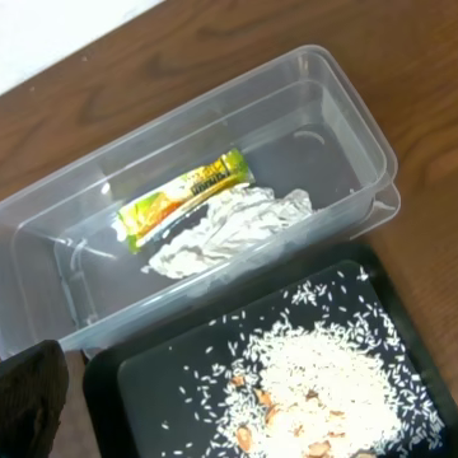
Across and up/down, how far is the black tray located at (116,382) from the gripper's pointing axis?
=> Go 0.137 m left and 0.215 m down.
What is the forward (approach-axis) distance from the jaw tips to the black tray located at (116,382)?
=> Looks like 0.211 m.
